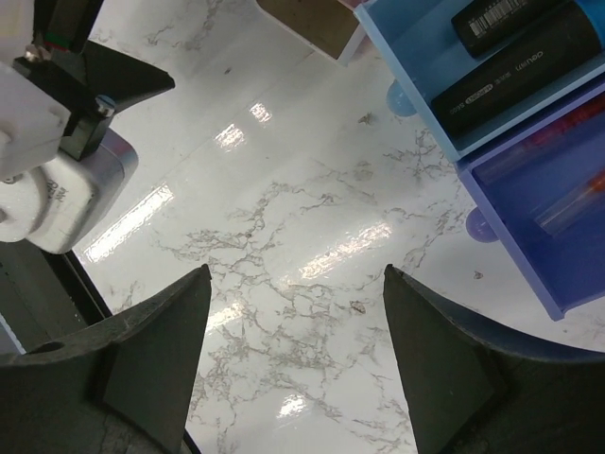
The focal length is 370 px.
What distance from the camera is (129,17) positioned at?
0.886 feet

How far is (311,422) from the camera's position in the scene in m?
0.30

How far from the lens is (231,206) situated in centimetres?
27.9

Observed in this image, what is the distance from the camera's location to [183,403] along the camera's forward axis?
11.7cm

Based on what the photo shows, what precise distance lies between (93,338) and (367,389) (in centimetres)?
23.8

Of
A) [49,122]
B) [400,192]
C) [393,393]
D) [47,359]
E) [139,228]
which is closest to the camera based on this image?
[47,359]

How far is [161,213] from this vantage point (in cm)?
30.5

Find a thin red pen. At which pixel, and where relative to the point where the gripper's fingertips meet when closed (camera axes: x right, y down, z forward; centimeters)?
(568, 203), offset (14.7, -3.4, 4.9)

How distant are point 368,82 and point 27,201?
7.37 inches

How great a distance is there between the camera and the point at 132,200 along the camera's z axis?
0.31 m

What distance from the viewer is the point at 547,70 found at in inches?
6.97

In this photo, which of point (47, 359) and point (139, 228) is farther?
point (139, 228)

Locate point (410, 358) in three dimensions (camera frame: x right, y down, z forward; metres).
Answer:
(0.035, 0.041, 0.116)

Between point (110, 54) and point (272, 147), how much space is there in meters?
0.11

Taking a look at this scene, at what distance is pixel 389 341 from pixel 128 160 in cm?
21.3

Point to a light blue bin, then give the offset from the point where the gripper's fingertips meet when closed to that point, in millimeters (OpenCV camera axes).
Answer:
(406, 38), offset (62, -127, 58)

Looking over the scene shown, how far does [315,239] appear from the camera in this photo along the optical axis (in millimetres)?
262

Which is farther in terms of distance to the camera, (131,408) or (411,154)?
(411,154)

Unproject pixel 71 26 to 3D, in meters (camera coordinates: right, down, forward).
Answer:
(-0.077, -0.067, 0.123)

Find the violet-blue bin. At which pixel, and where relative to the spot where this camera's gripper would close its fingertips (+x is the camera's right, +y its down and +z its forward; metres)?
(528, 227), offset (0.130, -0.021, 0.057)
